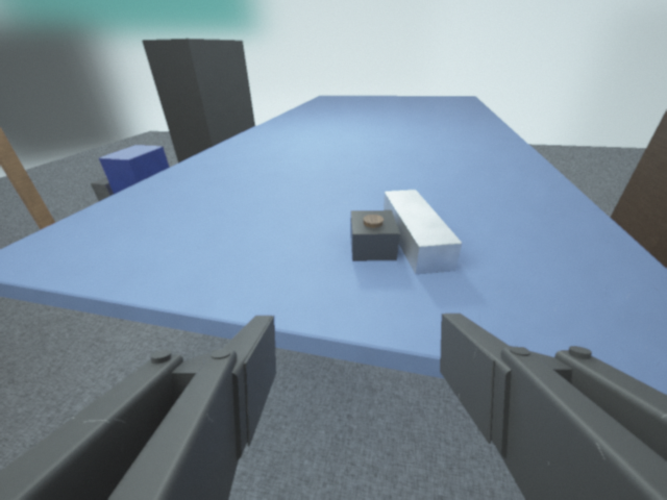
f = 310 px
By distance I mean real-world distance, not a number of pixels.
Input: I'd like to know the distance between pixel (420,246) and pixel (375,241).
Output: approximately 0.058 meters
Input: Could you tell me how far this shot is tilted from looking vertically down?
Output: approximately 57°
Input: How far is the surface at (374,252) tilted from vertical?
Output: approximately 0°
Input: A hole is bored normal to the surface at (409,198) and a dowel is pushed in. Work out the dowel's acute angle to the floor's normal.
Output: approximately 0°
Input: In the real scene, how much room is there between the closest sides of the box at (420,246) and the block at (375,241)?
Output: approximately 0.006 meters
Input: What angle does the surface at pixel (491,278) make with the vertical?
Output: approximately 90°
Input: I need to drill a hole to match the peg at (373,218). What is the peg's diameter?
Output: approximately 0.026 meters
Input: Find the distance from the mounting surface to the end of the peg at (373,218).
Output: approximately 0.006 meters
